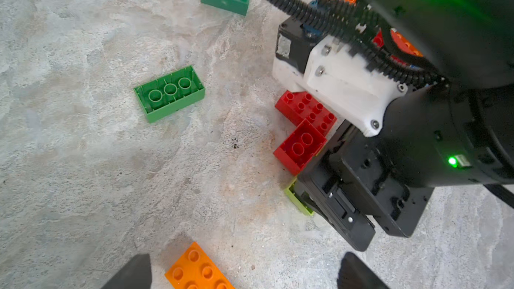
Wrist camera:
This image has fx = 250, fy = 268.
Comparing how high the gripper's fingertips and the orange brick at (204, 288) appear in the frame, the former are higher.
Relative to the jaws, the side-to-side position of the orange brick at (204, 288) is 31 millimetres left.
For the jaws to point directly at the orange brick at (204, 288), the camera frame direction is down.
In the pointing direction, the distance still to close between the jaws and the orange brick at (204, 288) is 54 millimetres.
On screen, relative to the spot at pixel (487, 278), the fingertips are higher.
